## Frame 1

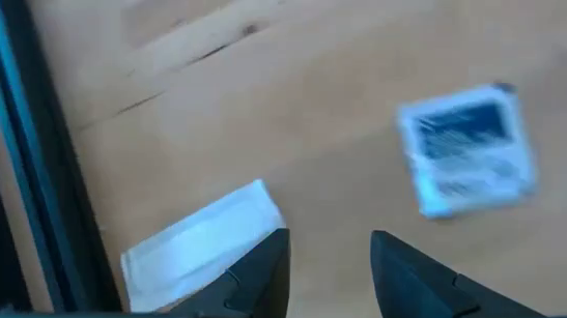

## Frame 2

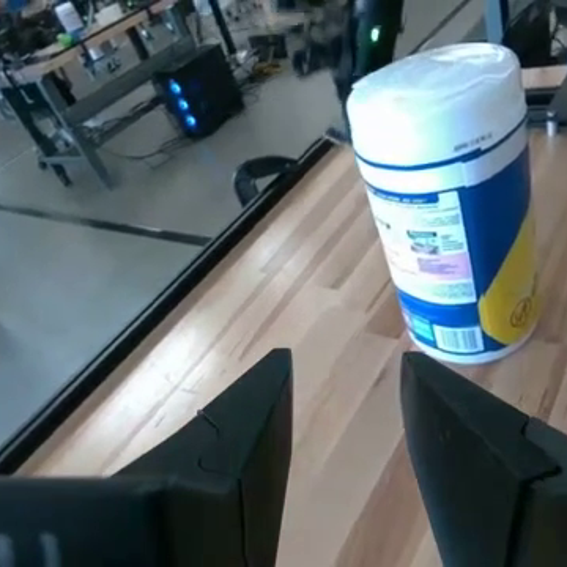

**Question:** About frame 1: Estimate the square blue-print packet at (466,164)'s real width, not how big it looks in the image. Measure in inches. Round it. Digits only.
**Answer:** 2

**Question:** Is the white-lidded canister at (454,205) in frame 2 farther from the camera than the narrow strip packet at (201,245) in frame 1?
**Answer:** Yes

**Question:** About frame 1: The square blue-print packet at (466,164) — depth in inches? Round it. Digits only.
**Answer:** 7

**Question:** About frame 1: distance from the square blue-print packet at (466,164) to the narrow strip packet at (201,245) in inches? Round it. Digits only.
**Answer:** 6

